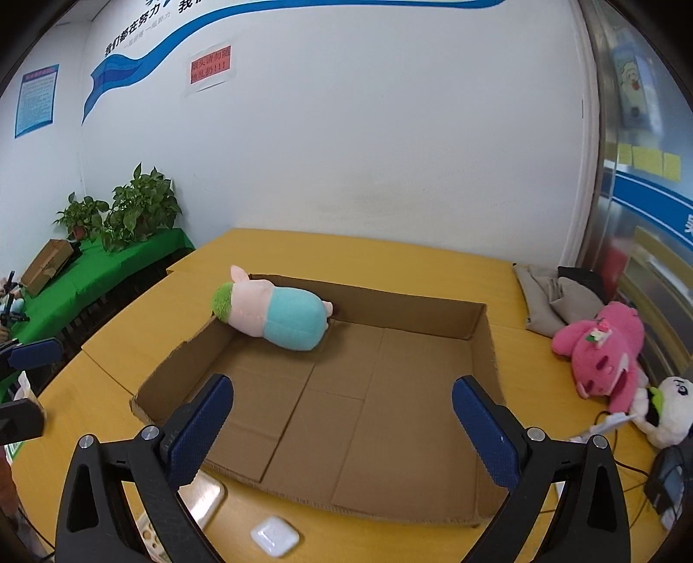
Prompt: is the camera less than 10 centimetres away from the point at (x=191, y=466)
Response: Yes.

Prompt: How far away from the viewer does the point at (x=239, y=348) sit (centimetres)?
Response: 41.5

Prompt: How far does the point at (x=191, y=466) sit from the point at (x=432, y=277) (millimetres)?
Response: 662

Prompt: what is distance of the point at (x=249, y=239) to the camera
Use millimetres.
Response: 872

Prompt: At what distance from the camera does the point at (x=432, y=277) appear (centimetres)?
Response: 65.5

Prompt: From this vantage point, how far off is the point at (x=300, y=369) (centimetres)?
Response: 38.7

